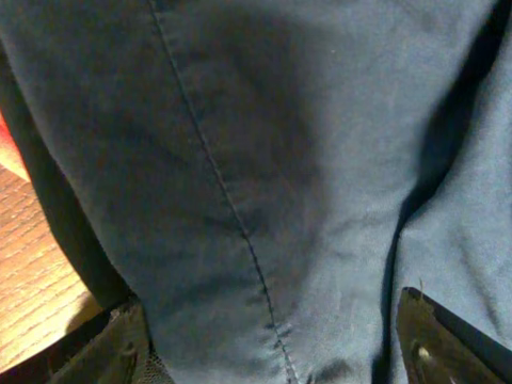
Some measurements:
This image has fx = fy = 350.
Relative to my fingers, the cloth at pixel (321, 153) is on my right.
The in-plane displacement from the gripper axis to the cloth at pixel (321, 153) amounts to 1.7 cm right and 3.2 cm up.
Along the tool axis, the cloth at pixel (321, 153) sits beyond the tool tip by 4.7 cm.
